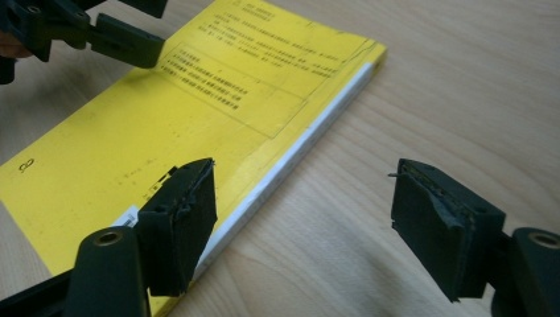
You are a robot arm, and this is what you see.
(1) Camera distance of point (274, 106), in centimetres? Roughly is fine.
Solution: 18 centimetres
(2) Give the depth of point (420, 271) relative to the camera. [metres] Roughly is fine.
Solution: 0.13 metres
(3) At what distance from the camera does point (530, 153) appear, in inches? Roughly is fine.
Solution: 6 inches
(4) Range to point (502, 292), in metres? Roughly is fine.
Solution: 0.06 metres
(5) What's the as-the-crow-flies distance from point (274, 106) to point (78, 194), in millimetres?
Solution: 128 millimetres
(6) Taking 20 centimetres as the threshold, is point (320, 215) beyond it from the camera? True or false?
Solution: False
